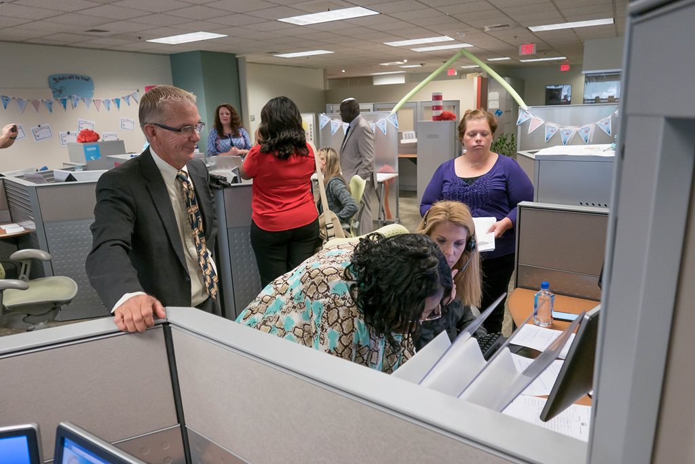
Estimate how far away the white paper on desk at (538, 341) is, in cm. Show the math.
Endpoints: (517, 331), (570, 346)
Actual span ≈ 19.9 cm
Span in pixels = sqrt((570 - 517)^2 + (346 - 331)^2) = 55 px
Focal length ≈ 480 px
Distance from the camera = focal length * actual span / span in pixels = 480 * 19.9 / 55 = 173.7 cm
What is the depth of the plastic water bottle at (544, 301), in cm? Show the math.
Endpoints: (544, 281), (542, 327)
Actual span ≈ 17.9 cm
Span in pixels = sqrt((544 - 542)^2 + (327 - 281)^2) = 46 px
Distance from the camera = focal length * actual span / span in pixels = 480 * 17.9 / 46 = 186.8 cm
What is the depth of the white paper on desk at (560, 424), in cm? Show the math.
Endpoints: (507, 406), (589, 432)
Actual span ≈ 22.2 cm
Span in pixels = sqrt((589 - 507)^2 + (432 - 406)^2) = 86 px
Distance from the camera = focal length * actual span / span in pixels = 480 * 22.2 / 86 = 123.9 cm
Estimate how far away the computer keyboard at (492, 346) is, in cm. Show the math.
Endpoints: (487, 333), (487, 361)
Actual span ≈ 9.3 cm
Span in pixels = 361 - 333 = 28 px
Distance from the camera = focal length * actual span / span in pixels = 480 * 9.3 / 28 = 159.4 cm
